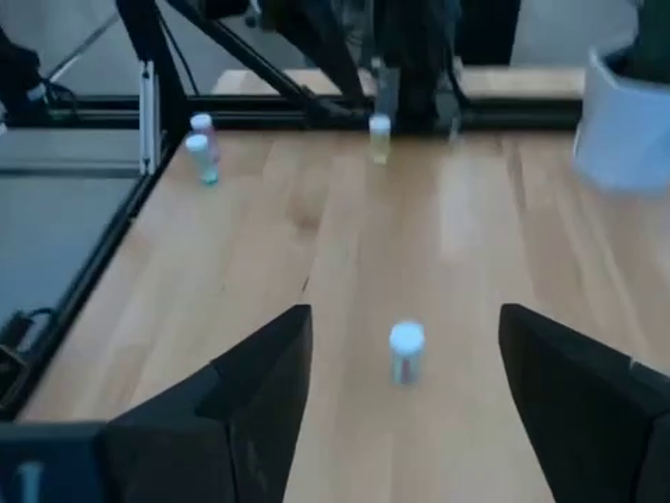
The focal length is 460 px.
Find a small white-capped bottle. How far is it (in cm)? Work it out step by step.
Pixel: (196, 144)
Edge pixels: (193, 134), (211, 184)
Size in pixels = sqrt((211 - 193)^2 + (184 - 134)^2) = 53 px
Actual size ≈ 6.7 cm
Distance from the camera = focal length * actual size / size in pixels = 460 * 6.7 / 53 = 58.2 cm
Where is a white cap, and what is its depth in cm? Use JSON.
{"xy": [406, 336], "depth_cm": 36.8}
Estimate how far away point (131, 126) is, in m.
0.712
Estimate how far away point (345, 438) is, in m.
0.375
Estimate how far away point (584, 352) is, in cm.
8.1
